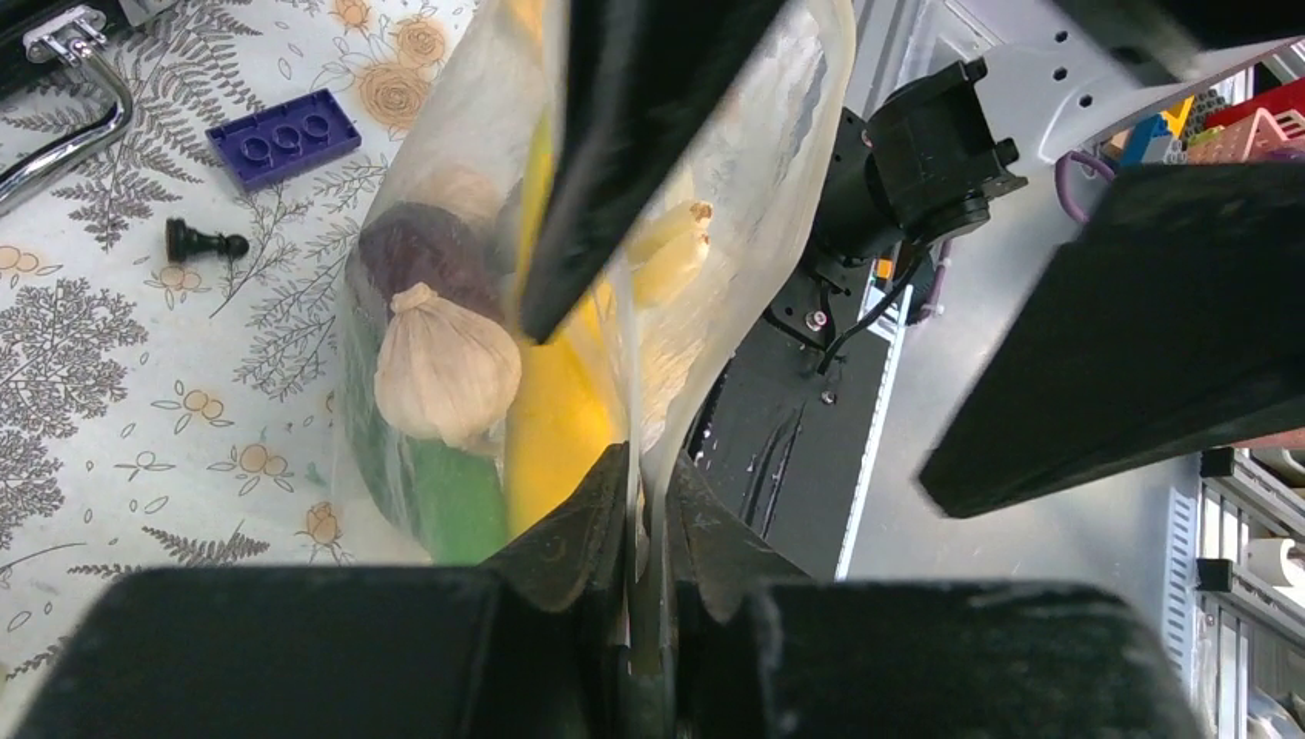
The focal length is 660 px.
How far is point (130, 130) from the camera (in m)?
0.315
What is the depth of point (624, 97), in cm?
6.8
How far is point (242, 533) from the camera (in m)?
0.300
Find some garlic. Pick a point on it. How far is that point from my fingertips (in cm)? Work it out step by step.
Where the fingertips would meet: at (646, 460), depth ≈ 14.9 cm
Garlic: at (450, 354), depth ≈ 20.1 cm
Ahead = object depth - fingertip depth = 20.1 - 14.9 = 5.2 cm
Right of the fingertips ≈ -6.0 cm
Down from the fingertips ≈ -2.5 cm
Distance = √(ahead² + right² + down²) = √(5.2² + (-6.0)² + (-2.5)²) = 8.3 cm
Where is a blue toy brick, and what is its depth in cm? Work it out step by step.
Location: (279, 142)
Edges: (225, 162), (347, 116)
Size in the image = √((347 - 225)² + (162 - 116)²) = 130 px
Actual size ≈ 6.4 cm
Depth = focal length · actual size / size in the image = 660 · 6.4 / 130 = 32.5 cm
